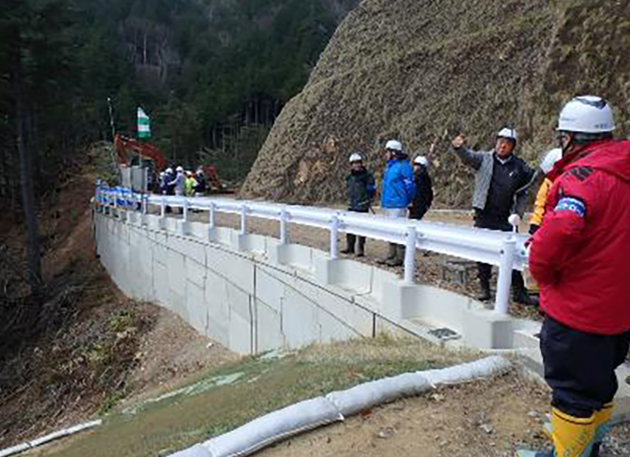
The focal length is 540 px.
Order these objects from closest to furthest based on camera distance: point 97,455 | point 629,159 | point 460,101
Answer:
1. point 629,159
2. point 97,455
3. point 460,101

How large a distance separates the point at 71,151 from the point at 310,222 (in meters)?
40.1

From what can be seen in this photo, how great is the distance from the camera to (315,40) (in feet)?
254

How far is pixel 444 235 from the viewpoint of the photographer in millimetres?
5602

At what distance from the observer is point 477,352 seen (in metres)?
4.62

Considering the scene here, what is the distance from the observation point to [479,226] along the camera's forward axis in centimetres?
618

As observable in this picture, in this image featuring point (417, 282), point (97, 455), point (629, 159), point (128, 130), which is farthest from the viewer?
point (128, 130)

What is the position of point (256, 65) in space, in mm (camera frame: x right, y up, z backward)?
(-8012, 22513, -74229)

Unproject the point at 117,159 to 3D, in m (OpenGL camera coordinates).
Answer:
(-10.27, 3.60, -27.97)

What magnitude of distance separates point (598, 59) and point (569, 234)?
17.6 meters

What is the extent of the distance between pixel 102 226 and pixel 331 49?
19.1 meters

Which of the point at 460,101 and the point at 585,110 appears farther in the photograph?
the point at 460,101

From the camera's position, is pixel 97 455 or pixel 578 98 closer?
pixel 578 98

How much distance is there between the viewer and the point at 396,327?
5891mm

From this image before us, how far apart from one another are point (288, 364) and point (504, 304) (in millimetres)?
2362

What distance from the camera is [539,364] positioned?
4.04 metres

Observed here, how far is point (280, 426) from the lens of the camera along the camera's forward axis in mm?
3305

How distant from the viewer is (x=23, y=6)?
25297 mm

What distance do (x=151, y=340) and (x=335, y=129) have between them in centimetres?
1688

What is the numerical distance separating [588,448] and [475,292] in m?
3.39

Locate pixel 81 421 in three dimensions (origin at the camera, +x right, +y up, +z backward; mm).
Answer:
(-5219, -4319, -12023)

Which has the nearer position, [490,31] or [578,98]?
[578,98]

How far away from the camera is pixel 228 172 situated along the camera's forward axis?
5441 centimetres
